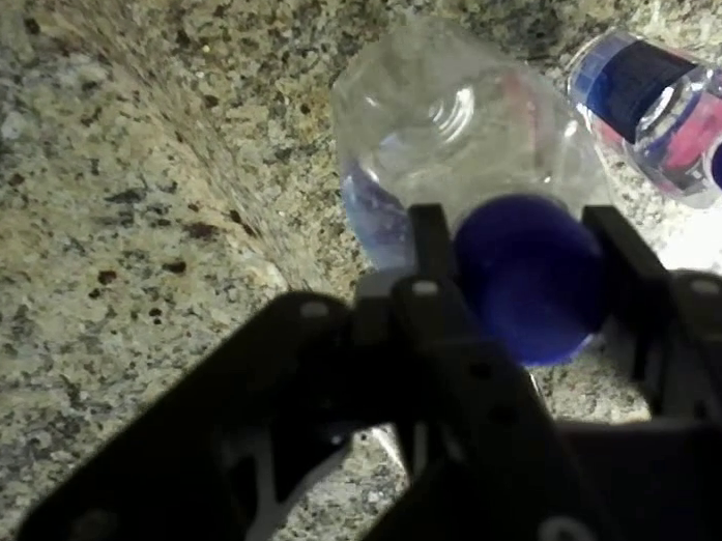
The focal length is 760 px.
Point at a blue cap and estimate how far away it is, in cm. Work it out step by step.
Pixel: (524, 249)
Edge pixels: (470, 214), (591, 335)
Span in the image = sqrt((591 - 470)^2 + (335 - 214)^2) = 171 px
True span: about 3.4 cm
Distance from the camera = focal length * true span / span in the image = 760 * 3.4 / 171 = 15.1 cm
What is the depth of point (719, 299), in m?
0.13
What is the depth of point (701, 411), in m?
0.10
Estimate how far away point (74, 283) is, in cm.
38.4
